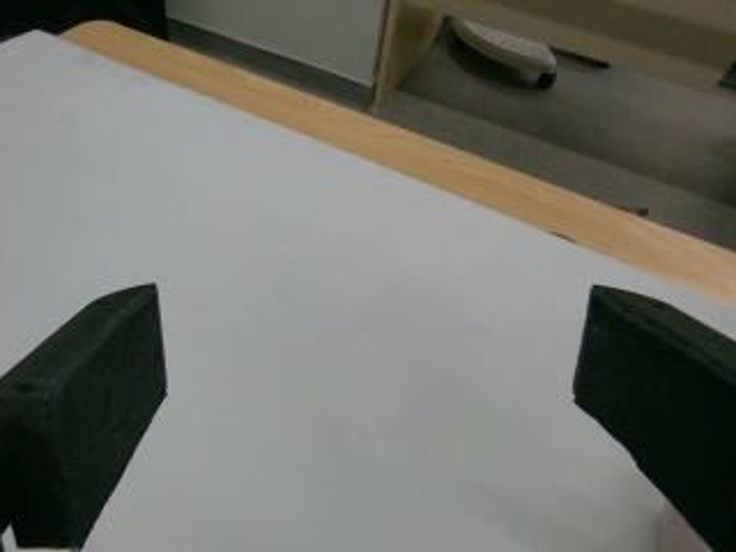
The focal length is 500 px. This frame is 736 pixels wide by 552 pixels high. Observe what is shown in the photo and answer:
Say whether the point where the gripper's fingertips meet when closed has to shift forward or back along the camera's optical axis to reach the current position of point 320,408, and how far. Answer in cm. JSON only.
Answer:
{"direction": "forward", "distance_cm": 15.7}

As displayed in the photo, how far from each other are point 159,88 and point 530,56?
151.3 cm

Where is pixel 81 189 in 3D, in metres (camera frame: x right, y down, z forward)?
(-0.208, -0.063, 0.344)

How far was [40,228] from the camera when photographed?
1.037 ft

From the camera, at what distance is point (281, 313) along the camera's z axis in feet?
0.998

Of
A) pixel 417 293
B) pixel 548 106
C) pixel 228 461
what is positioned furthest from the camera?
pixel 548 106

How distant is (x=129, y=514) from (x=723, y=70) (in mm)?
1405

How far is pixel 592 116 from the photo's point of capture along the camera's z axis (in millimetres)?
1673

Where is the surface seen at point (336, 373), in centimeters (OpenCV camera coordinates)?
(-1.8, 5.6, 28.4)

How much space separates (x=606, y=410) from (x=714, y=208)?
1.648 metres

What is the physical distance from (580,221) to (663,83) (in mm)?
1820

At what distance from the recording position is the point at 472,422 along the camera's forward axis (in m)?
0.280

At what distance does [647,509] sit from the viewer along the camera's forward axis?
26.5cm

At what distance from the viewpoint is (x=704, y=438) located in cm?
7.5

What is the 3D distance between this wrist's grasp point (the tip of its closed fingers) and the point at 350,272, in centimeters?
22.0

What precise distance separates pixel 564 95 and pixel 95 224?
173.8cm

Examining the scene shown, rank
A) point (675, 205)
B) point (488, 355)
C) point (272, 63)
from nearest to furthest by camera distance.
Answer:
point (488, 355) < point (675, 205) < point (272, 63)

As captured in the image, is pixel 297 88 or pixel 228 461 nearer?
pixel 228 461

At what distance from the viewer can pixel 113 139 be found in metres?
0.384

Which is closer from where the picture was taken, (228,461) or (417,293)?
(228,461)

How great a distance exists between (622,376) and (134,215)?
32.8 cm

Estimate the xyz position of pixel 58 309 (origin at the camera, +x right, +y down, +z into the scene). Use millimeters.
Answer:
(-184, 20, 281)

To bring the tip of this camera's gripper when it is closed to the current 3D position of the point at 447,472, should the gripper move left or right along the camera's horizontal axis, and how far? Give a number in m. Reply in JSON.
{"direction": "right", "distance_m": 0.041}

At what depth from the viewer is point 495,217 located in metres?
0.387

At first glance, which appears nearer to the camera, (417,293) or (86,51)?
(417,293)

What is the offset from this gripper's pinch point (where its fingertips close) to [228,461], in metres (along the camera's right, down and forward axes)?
(-0.069, 0.086, 0.131)

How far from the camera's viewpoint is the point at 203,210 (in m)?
0.349
